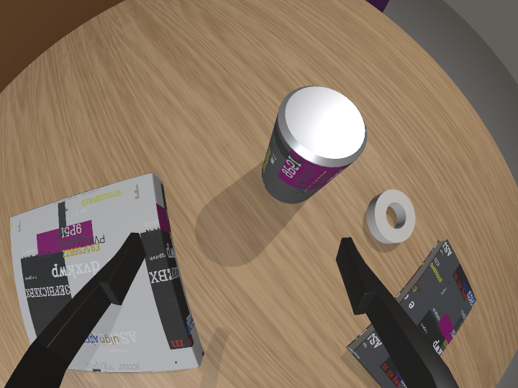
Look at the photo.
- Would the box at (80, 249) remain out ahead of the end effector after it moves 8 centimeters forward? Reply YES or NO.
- NO.
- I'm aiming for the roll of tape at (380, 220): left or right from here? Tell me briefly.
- Easy: right.
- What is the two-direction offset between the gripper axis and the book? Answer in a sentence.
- Shift 22.9 centimeters right and 15.0 centimeters down.
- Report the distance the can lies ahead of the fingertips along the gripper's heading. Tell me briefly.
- Roughly 4.8 centimeters.
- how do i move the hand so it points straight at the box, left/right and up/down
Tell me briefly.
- 17.2 centimeters left and 5.8 centimeters down, then it's aligned.
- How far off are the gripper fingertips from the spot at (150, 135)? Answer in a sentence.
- It measures 21.5 centimeters.
